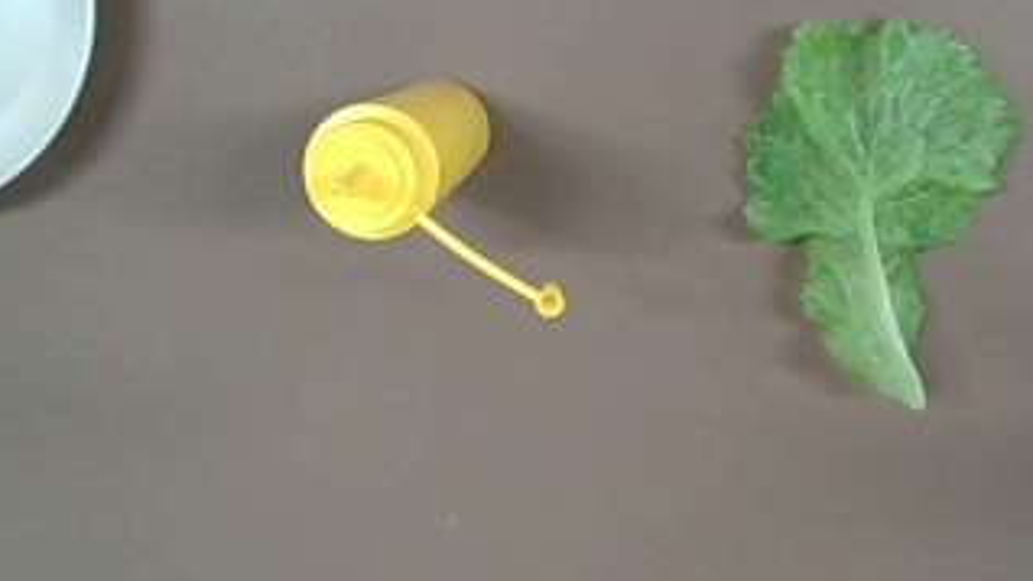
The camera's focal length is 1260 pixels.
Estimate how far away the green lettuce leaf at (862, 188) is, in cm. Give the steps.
Actual size ≈ 14.2 cm
Edges: (816, 327), (918, 25)
Size in the image = √((918 − 816)² + (327 − 25)²) = 319 px
Depth = focal length × actual size ÷ size in the image = 1260 × 14.2 ÷ 319 = 56.1 cm
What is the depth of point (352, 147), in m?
0.426
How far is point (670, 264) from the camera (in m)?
0.585
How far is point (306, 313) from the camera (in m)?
0.591
